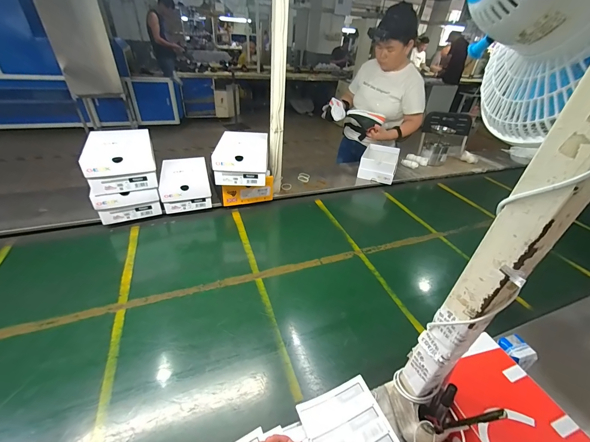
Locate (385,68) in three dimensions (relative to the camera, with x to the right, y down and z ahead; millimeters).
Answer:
(466, -789, 1340)

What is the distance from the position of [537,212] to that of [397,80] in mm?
1358

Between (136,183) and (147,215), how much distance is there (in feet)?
0.44

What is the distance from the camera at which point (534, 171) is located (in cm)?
23.2

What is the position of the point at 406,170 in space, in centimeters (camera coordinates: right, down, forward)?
(60.5, -27.3, 140.7)

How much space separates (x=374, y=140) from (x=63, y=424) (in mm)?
1533

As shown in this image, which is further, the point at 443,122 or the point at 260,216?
the point at 443,122

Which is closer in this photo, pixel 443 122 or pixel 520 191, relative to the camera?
pixel 520 191

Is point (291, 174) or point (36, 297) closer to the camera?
point (36, 297)

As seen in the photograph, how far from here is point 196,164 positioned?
3.528 ft

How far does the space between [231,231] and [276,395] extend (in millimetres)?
642

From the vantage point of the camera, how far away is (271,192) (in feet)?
3.47

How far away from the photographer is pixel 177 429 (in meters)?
0.46

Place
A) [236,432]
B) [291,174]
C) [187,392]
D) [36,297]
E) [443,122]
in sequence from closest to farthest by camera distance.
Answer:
[236,432]
[187,392]
[36,297]
[291,174]
[443,122]

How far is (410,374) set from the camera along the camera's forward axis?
0.44 m

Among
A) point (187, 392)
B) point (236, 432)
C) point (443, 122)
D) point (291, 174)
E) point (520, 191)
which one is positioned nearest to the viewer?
point (520, 191)

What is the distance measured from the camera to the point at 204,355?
57.0cm

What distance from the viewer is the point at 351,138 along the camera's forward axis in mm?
1562

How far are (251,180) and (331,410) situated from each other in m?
0.70

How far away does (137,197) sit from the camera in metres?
0.87

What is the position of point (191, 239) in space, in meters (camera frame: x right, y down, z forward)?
(-0.402, 0.072, 1.010)

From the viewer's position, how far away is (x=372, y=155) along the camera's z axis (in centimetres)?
144.1

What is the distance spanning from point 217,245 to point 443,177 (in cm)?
123.9
